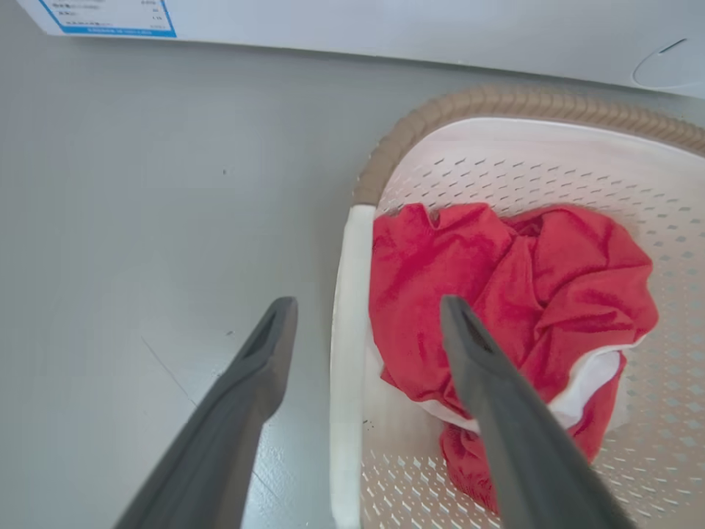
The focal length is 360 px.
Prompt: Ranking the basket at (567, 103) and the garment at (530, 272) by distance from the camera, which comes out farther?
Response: The garment.

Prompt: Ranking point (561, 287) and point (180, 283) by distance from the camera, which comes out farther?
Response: Point (180, 283).

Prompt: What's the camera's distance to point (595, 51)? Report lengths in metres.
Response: About 0.252 meters.

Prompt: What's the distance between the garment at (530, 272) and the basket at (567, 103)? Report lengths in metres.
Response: About 0.118 meters.

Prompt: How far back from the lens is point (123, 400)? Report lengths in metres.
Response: About 0.255 meters.

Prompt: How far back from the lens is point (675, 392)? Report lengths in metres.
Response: About 0.249 meters.

